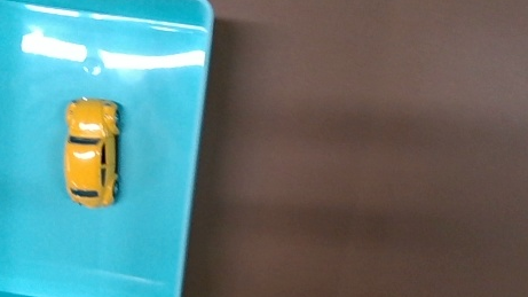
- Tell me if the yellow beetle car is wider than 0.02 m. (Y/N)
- Y.
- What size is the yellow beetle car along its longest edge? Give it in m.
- 0.103 m.
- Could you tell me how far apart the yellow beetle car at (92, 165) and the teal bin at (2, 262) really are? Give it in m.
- 0.165 m.
